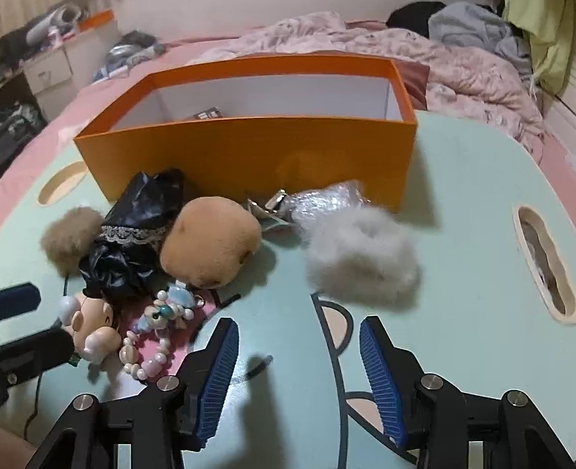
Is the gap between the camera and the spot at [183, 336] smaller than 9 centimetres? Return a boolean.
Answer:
False
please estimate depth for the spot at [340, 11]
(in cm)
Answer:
Approximately 101 centimetres.
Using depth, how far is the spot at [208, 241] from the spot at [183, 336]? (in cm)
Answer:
Approximately 5 centimetres.
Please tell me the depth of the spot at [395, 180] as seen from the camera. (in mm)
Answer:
Approximately 163 millimetres.
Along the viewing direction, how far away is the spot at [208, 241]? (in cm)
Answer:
Approximately 14 centimetres.
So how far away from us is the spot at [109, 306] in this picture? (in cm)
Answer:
Approximately 14 centimetres.
